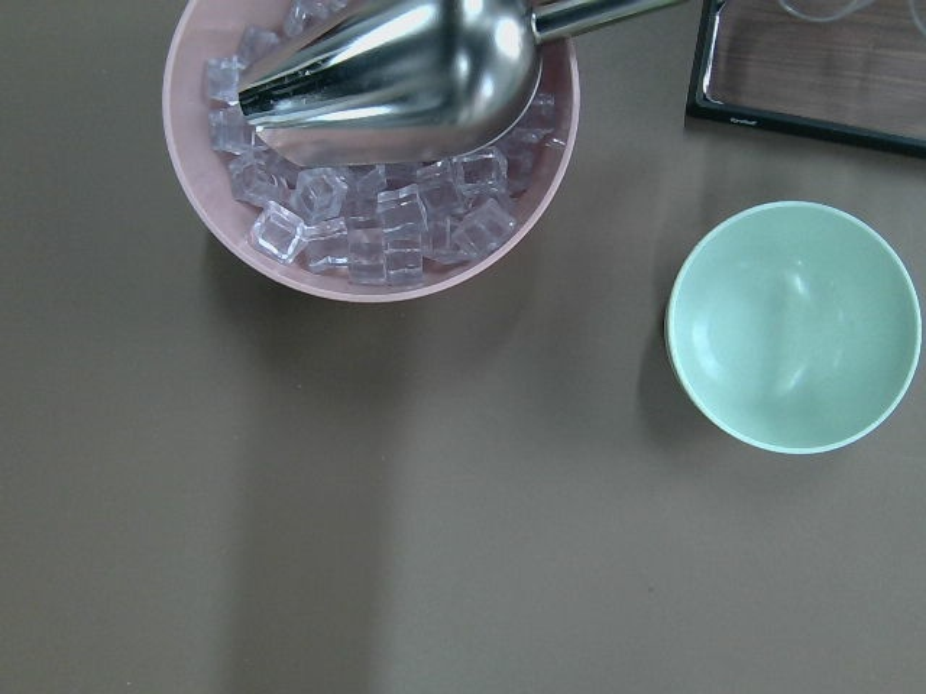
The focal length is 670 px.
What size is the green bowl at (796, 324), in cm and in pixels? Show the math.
True size ≈ 13.4 cm
Edge pixels: (704, 238), (885, 418)
Apparent size = √((885 - 704)² + (418 - 238)²) = 255 px
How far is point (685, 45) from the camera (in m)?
0.420
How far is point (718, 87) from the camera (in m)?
0.411
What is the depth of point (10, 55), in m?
0.417
